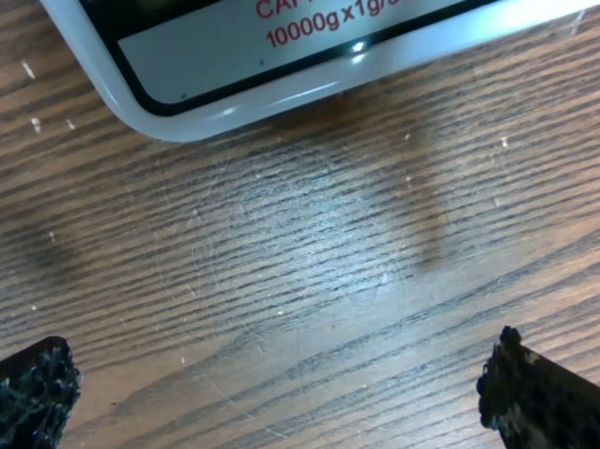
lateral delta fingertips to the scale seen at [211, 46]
left by 1.1 centimetres
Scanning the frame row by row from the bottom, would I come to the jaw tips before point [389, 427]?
no
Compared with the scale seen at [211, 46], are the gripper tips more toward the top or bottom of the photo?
bottom
